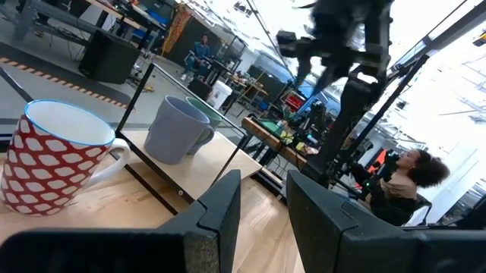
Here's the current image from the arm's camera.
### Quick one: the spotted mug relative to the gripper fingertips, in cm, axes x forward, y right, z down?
11.4, -17.7, -1.7

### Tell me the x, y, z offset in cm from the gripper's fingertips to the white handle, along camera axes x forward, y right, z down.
18.8, -16.1, -1.2

